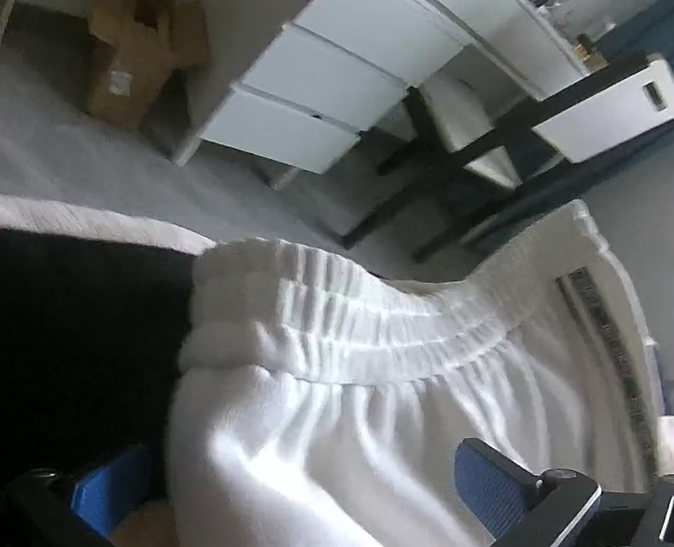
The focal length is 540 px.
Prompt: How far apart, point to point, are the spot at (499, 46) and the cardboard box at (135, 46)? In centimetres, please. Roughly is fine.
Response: 78 centimetres

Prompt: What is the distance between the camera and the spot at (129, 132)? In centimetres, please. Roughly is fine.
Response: 118 centimetres

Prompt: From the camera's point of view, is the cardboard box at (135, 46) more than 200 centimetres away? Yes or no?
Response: no

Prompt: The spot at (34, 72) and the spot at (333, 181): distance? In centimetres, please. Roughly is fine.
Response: 94 centimetres

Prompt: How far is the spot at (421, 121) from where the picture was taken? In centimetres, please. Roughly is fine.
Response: 131 centimetres

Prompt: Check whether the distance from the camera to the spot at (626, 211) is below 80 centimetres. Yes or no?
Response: no

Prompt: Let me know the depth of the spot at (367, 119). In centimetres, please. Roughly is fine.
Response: 122 centimetres

